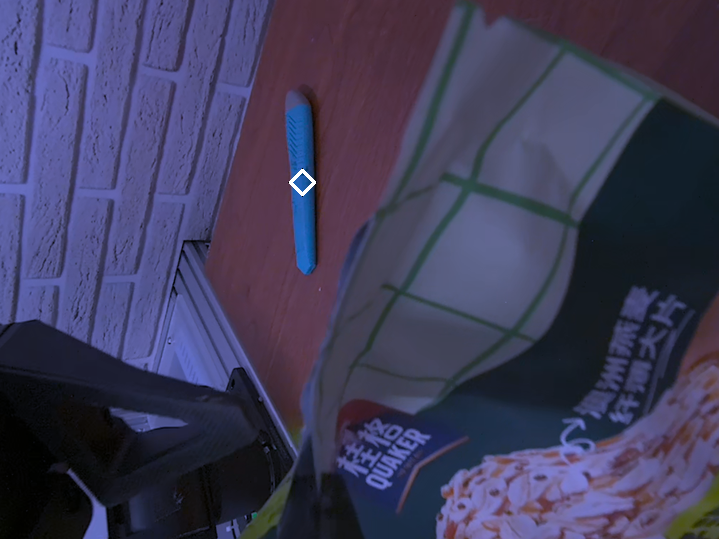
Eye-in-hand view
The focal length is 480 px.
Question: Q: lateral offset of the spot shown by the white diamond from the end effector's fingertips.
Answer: Left 0.023 m.

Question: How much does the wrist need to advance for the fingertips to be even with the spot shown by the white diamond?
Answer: About 0.340 m.

